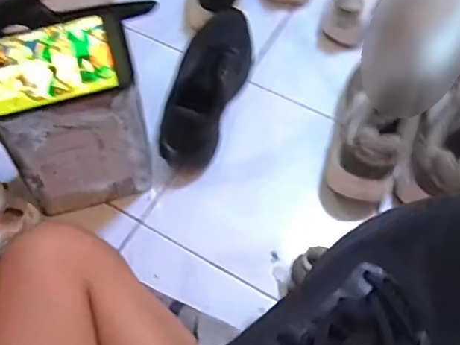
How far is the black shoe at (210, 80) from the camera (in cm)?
78.9
